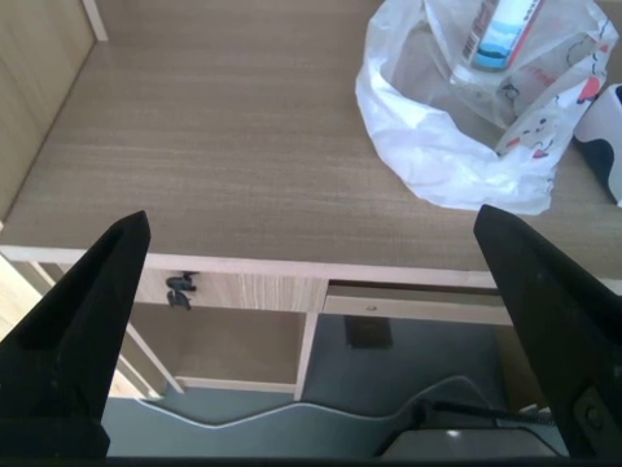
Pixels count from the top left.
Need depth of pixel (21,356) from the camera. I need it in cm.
about 7.4 cm
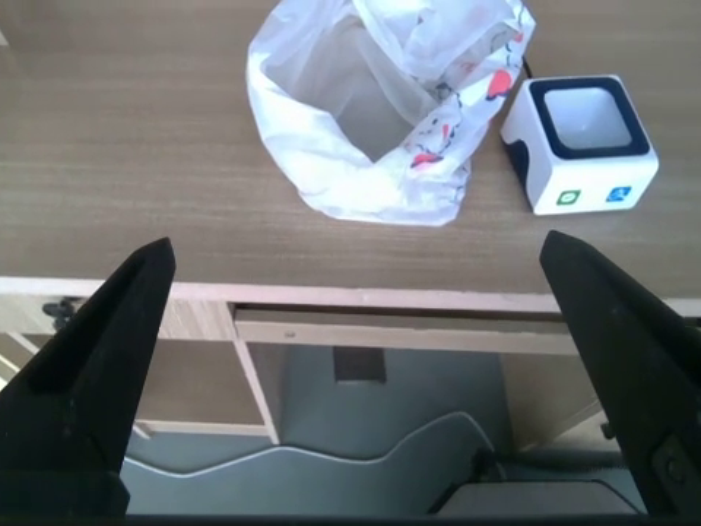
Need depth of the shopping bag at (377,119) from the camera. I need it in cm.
about 49.7 cm
